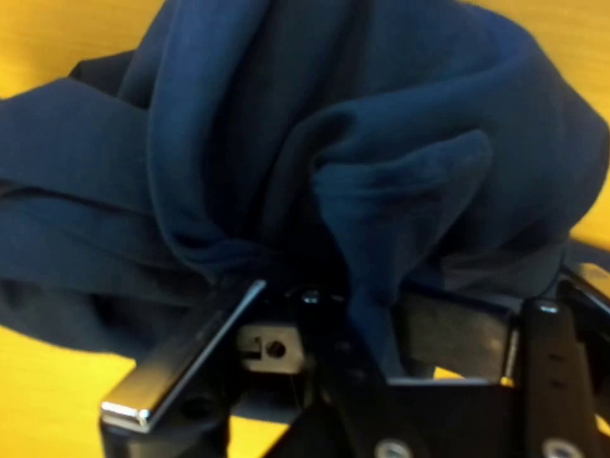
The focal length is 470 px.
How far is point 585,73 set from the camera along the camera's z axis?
187 mm

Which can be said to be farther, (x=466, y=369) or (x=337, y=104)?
(x=337, y=104)

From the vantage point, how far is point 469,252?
0.134 metres

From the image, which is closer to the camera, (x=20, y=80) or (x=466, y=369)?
(x=466, y=369)

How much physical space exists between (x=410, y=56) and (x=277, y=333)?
8.4 cm

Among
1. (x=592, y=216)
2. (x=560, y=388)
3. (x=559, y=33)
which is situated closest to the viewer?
(x=560, y=388)

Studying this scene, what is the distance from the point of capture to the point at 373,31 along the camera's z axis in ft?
0.431

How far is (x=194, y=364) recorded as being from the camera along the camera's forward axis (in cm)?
9.5

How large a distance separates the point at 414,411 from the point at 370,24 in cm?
10.2

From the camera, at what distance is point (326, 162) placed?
128mm

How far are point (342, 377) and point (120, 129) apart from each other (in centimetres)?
9.9

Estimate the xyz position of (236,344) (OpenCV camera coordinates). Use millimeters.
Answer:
(-16, 27, 107)

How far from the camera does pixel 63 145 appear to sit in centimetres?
13.6

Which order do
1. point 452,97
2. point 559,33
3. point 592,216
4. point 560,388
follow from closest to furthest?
point 560,388 → point 452,97 → point 559,33 → point 592,216

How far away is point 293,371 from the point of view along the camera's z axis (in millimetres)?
113

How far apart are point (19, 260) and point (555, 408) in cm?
14.1

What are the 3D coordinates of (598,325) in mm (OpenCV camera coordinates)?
(68, 23, 112)

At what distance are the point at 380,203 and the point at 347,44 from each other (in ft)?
0.155

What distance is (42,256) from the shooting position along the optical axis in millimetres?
139

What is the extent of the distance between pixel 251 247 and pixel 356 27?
0.069 meters

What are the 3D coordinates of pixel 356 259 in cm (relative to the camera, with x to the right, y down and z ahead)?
(1.4, 0.8, 12.5)

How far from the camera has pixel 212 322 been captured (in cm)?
10.7

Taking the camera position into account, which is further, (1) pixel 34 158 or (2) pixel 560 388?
(1) pixel 34 158
